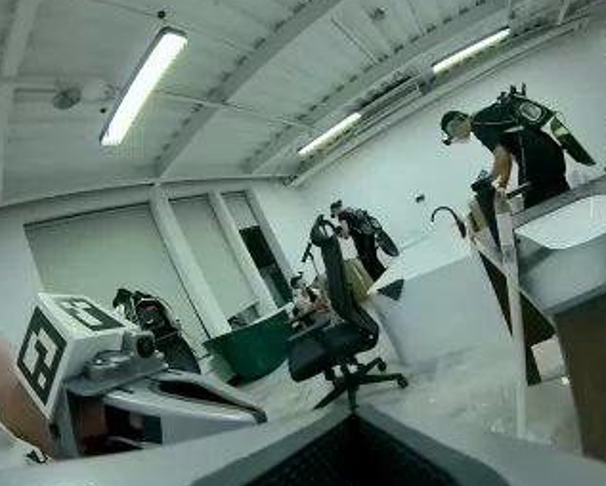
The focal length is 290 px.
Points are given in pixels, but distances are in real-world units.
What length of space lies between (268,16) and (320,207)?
12.367ft

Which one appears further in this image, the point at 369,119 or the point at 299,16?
the point at 369,119

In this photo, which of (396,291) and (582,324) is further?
(396,291)

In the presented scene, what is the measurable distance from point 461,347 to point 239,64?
9.888 feet

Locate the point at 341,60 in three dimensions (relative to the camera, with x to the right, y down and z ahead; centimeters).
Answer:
(37.2, -212.1, 306.2)

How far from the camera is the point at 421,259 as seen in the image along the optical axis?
196.1 centimetres

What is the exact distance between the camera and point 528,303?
911mm

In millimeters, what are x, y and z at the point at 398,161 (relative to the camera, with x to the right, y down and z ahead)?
(1604, -1421, 4715)

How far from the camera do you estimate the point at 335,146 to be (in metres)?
4.92

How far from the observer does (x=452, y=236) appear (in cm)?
219.1

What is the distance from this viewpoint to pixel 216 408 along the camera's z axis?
180 millimetres

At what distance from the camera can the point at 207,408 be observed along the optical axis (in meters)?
0.18

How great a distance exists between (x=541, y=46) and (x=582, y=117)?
1.32 m

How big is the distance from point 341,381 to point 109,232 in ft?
9.76

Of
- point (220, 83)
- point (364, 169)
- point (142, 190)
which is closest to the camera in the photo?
point (220, 83)

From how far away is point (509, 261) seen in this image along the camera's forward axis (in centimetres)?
38.3

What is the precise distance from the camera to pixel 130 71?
2.00 m

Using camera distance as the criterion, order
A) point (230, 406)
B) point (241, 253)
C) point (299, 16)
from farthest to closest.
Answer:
point (241, 253) → point (299, 16) → point (230, 406)

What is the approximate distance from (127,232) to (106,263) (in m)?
0.46

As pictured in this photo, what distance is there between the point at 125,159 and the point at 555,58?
619.1 cm

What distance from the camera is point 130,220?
3.38m

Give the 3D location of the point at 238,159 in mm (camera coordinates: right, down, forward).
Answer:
(-1013, -1269, 4444)

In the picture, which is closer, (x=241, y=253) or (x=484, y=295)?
(x=484, y=295)
